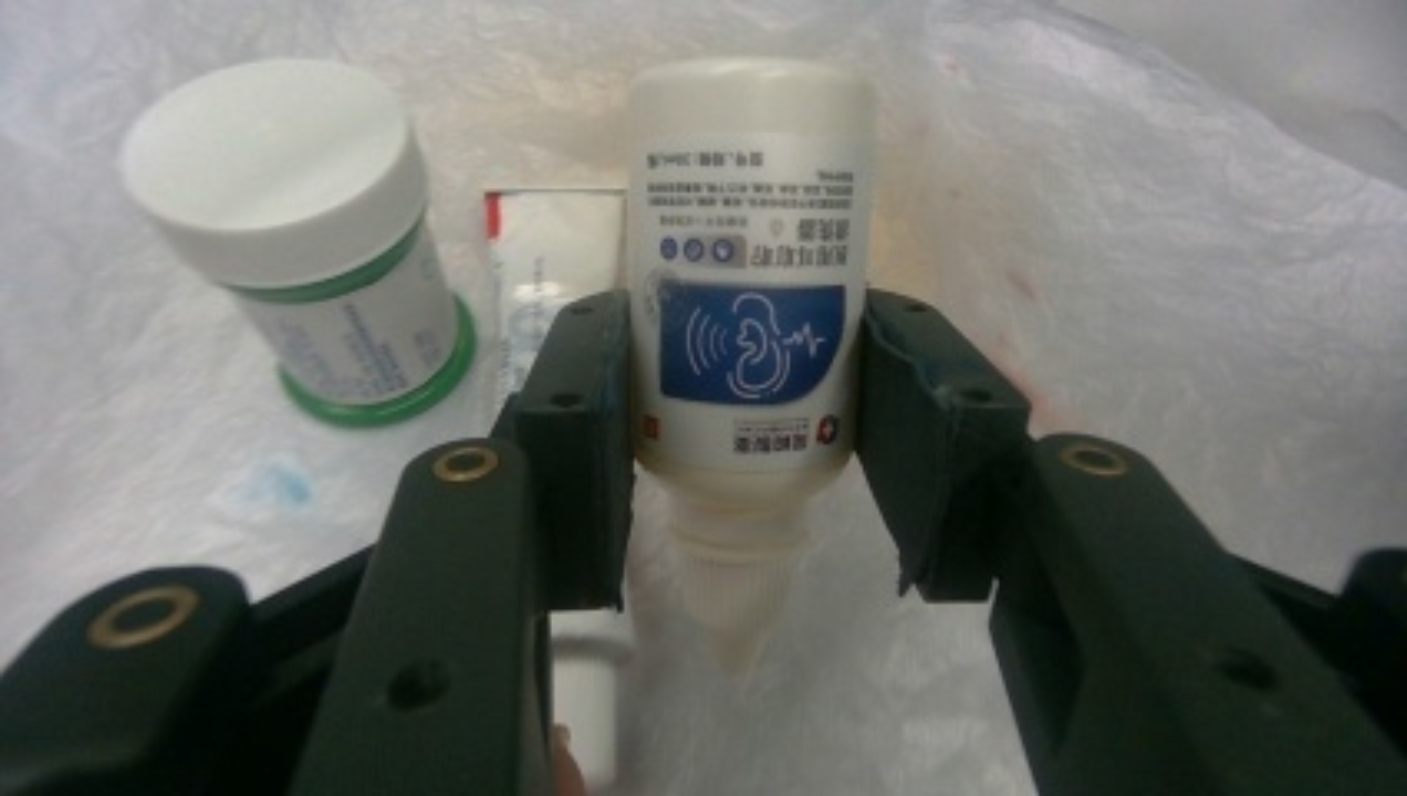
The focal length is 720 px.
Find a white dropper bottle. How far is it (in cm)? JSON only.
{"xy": [748, 124], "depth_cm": 8.3}
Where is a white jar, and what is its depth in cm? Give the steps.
Pixel: (277, 180)
Edges: (236, 300), (420, 153)
Size in the image = sqrt((420 - 236)**2 + (300 - 153)**2) = 236 px
Physical size ~ 3.7 cm
Depth = focal length * physical size / size in the image = 720 * 3.7 / 236 = 11.3 cm
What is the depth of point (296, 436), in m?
0.138
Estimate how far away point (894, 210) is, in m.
0.182
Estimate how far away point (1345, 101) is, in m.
0.214
